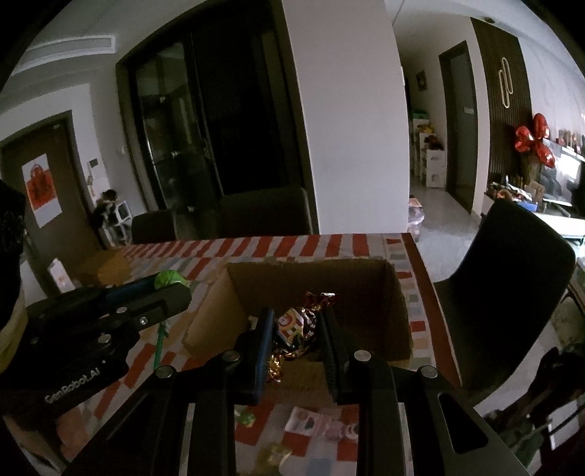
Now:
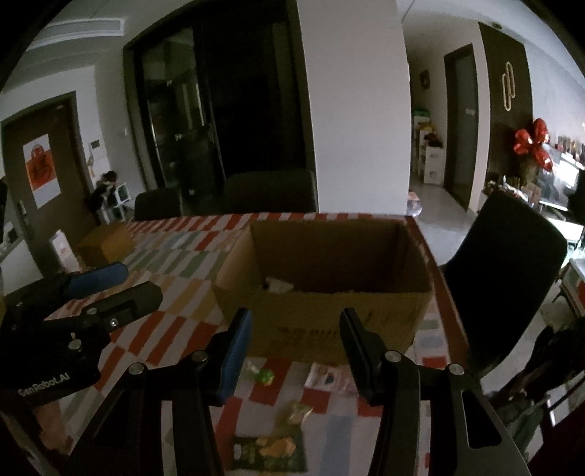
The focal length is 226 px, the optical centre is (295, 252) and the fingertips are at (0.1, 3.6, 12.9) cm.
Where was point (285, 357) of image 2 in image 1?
[268, 400]
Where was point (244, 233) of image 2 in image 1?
[221, 276]
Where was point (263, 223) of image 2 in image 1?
[241, 265]
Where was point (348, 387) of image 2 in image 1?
[327, 433]
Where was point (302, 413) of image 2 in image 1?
[280, 456]
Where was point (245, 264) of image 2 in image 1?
[222, 311]
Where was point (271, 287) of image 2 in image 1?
[253, 327]
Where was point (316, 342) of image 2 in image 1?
[299, 385]
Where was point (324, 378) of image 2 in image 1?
[304, 423]
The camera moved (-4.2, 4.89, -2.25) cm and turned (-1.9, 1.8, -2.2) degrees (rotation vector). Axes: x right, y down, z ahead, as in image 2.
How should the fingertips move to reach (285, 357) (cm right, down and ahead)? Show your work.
Same point in image 1: (268, 400)
Lens distortion: too large to triangulate
Depth ≈ 29.3 cm
Right of the camera ≈ -1.5 cm
Down from the camera ≈ 14.8 cm
Offset = (right, down, depth) - fingertips = (-1.5, 14.8, 29.3) - (0.1, 3.6, 12.9) = (-1.6, 11.2, 16.4) cm
Is that point where the fingertips would close? no
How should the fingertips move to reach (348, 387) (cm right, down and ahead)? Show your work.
Same point in image 1: (327, 433)
Lens distortion: large, but it mostly cancels out here
Corrected for the turn = (327, 433) rotated by (1.9, -1.8, 2.2) degrees = (312, 421)
Parallax in x = 312 - 348 = -36 px
Pixels from centre = 312 - 295 = 17 px
Depth = (focal length × move right - pixels from centre × move ahead) / parallax = (226 × (-4.2) - 17 × (-2.25)) / (-36) = (-949.2 - (-38.25)) / (-36) = -910.95 / (-36) = 25.3 cm
Right of the camera ≈ 6.9 cm
Down from the camera ≈ 17.8 cm
Offset = (right, down, depth) - fingertips = (6.9, 17.8, 25.3) - (0.1, 3.6, 12.9) = (6.8, 14.2, 12.4) cm
Is that point where the fingertips would close? no
